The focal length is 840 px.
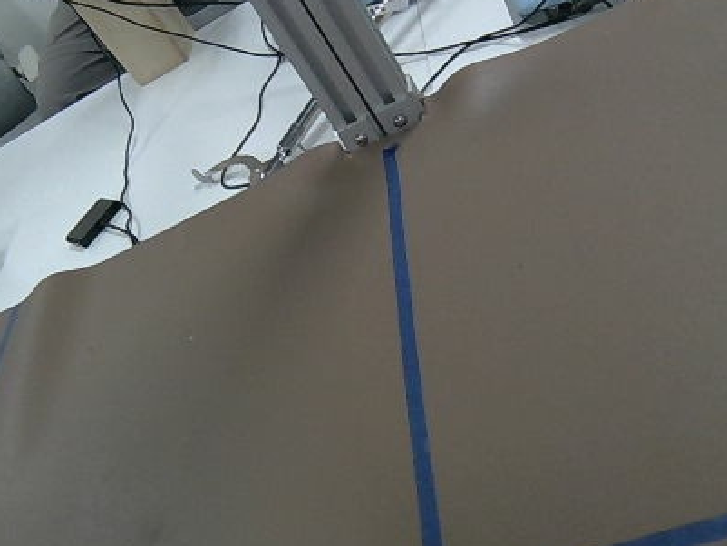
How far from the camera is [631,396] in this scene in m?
0.399

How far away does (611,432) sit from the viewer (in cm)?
39.2

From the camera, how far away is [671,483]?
36.2 centimetres

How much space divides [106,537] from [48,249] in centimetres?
66.6

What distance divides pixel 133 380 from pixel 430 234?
0.808 ft

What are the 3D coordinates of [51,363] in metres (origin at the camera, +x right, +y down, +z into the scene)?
(-0.259, 0.075, 0.685)

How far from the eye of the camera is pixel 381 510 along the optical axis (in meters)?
0.426

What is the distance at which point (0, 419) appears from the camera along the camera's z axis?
670 millimetres

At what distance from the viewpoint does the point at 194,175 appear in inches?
39.49

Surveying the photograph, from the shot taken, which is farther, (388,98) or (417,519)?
(388,98)

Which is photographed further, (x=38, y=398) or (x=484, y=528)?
(x=38, y=398)

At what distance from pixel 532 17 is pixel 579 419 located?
0.534 m

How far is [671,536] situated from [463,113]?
1.173 ft

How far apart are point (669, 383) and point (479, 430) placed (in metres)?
0.095

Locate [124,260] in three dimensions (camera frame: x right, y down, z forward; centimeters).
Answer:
(-21.2, -1.1, 73.5)

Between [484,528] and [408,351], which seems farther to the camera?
[408,351]

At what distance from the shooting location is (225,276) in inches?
25.07

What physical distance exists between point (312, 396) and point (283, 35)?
256 mm

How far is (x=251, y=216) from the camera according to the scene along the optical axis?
2.214 feet

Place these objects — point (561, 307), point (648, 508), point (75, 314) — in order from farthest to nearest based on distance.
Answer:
point (75, 314) > point (561, 307) > point (648, 508)

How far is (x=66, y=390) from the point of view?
646mm

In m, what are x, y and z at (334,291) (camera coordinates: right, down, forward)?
(-0.020, 0.012, 0.560)

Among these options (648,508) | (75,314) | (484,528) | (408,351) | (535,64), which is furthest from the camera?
(75,314)
